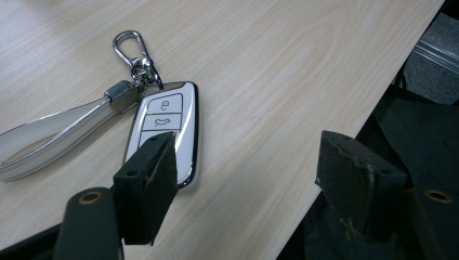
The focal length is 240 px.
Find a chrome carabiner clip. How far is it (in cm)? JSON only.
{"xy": [144, 73], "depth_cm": 15.3}
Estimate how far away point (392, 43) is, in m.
0.184
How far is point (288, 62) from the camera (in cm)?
17.2
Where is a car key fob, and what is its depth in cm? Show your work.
Pixel: (168, 113)
Endpoints: (134, 122), (197, 137)
Span in the image = sqrt((197 - 134)^2 + (137 - 122)^2) = 65 px
True span ≈ 3.8 cm
Depth = focal length * true span / span in the image = 240 * 3.8 / 65 = 14.0 cm
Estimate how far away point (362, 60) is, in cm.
17.6
